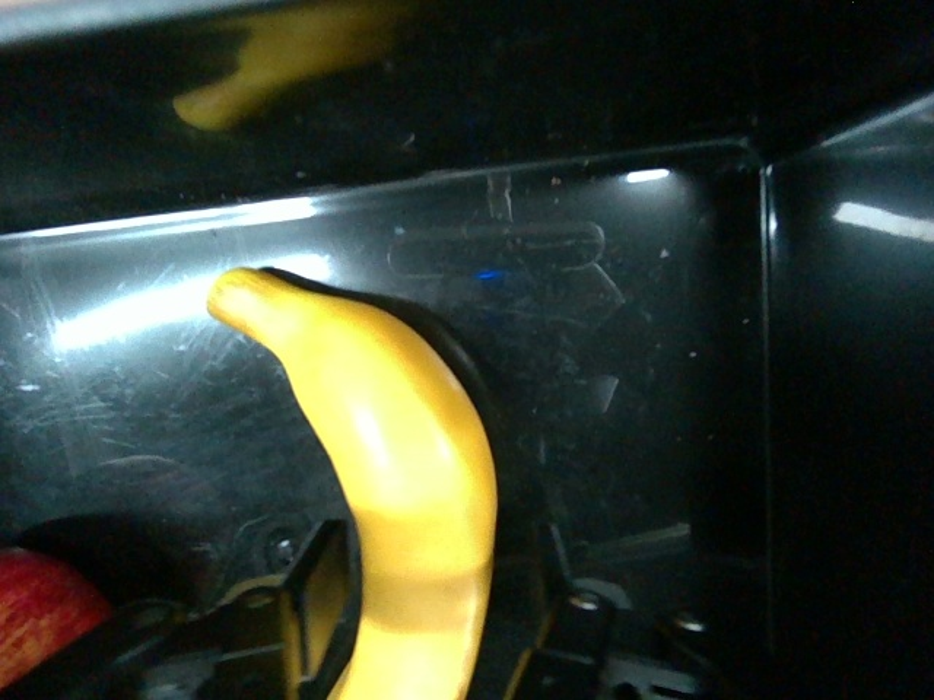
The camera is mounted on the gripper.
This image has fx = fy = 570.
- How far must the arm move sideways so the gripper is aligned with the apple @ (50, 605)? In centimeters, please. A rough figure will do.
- Left 11 centimeters
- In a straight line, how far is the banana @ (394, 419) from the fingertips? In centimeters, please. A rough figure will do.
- Approximately 6 centimeters
